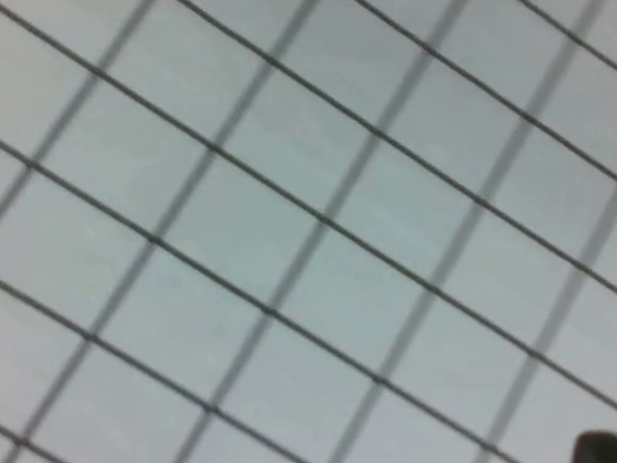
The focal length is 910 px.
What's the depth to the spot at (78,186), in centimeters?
About 30.4 centimeters.
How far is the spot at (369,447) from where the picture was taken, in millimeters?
Looks like 322 millimeters.
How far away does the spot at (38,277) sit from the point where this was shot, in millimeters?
I'd say 297 millimeters.
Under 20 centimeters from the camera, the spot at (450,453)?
Nope.
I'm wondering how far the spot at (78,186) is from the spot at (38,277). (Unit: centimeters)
I get 3.4 centimeters.
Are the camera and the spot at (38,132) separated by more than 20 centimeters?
Yep.
